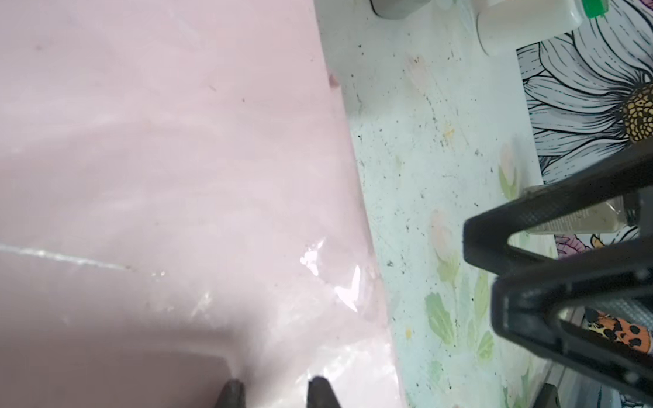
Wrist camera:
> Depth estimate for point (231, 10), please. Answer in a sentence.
I'd estimate 9.3 cm.
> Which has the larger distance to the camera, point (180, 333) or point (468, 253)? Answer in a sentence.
It's point (468, 253).
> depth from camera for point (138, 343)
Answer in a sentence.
That's 7.6 cm.
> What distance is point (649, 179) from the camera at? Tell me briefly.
Close to 14.4 cm.
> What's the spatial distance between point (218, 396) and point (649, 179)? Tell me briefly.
roughly 14.9 cm
